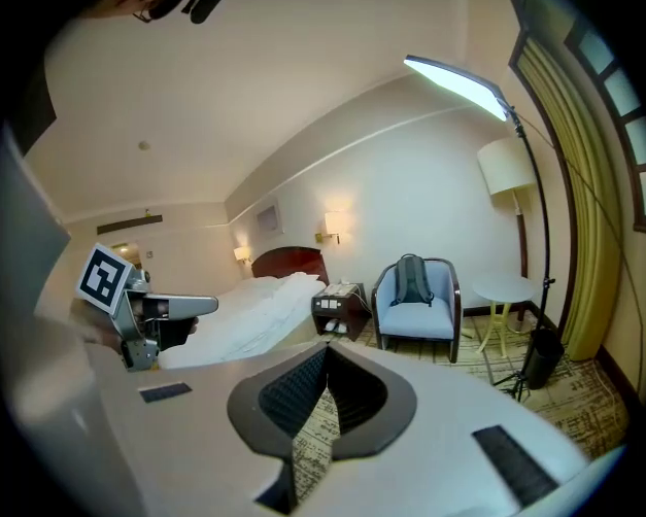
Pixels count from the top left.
Which is nearer to the camera, would you say: point (283, 191) or point (442, 354)? point (442, 354)
Point (327, 241) nearer to the lens than point (205, 287)? Answer yes or no. Yes.
Compute the depth of point (411, 267) in camera coordinates. (in m) Round it. Number only. 1.3
How far would I have to move to get from point (205, 287) to point (442, 354) in a straight line? (in m) Round it. Number only. 4.2
What depth does the camera see point (326, 231) at? (in m) Round it. Number only. 2.1
Taking 1.7 metres as the threshold, is point (193, 281) beyond it from the camera? Answer yes or no. Yes.
Say how far point (193, 281) is from point (411, 267). (in m) Round it. Number only. 4.0
